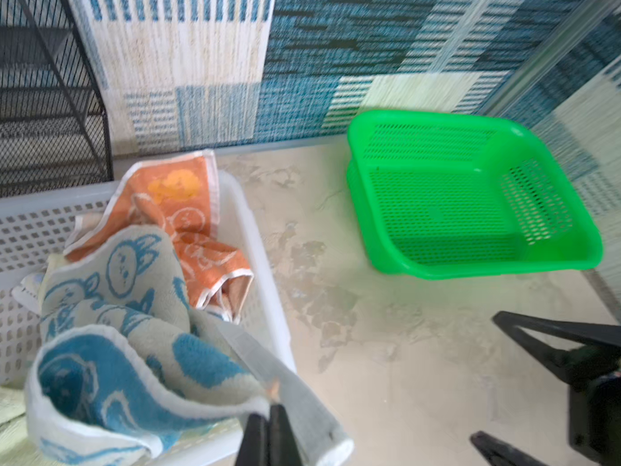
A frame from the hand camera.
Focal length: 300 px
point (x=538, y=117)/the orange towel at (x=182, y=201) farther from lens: Point (x=538, y=117).
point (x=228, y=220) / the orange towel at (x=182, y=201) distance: 6 cm.
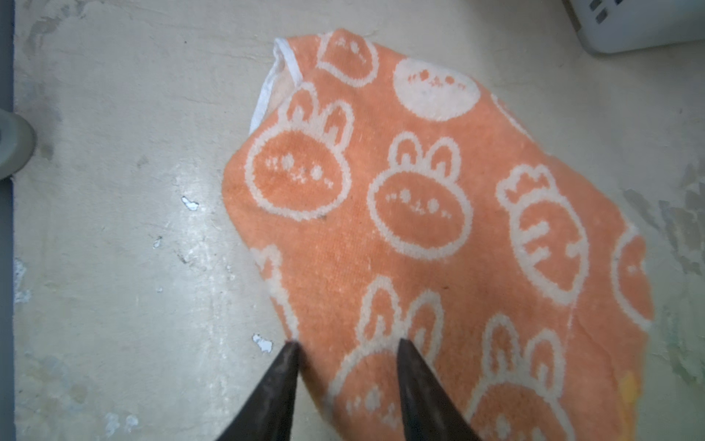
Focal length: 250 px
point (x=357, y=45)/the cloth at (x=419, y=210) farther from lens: Point (x=357, y=45).
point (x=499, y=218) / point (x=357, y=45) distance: 11 cm.
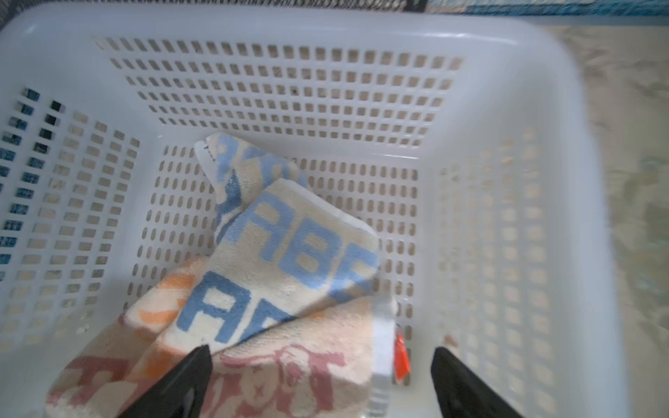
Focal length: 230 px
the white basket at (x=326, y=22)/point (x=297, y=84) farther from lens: Point (x=297, y=84).
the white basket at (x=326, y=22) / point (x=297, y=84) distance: 4 cm.
